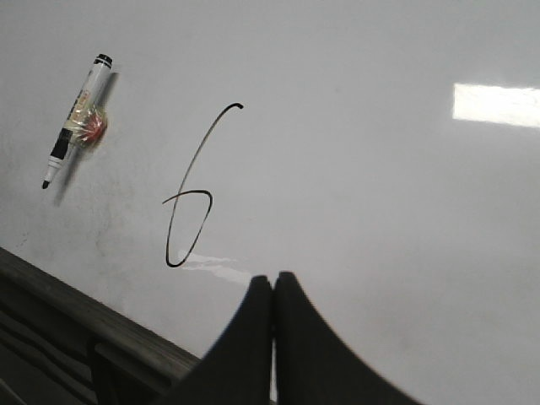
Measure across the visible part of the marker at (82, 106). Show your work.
Physical span: about 14.3 cm
Opposite edges: (43, 188), (107, 56)
Span in pixels = sqrt((107 - 43)^2 + (188 - 56)^2) = 147 px
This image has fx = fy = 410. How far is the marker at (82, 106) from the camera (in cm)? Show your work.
Depth = focal length * physical span / span in pixels = 410 * 14.3 / 147 = 39.9 cm
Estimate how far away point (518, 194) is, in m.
0.223
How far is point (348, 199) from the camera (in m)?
0.266
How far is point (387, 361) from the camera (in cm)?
22.9
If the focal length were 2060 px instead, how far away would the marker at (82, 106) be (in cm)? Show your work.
Depth = focal length * physical span / span in pixels = 2060 * 14.3 / 147 = 200.4 cm
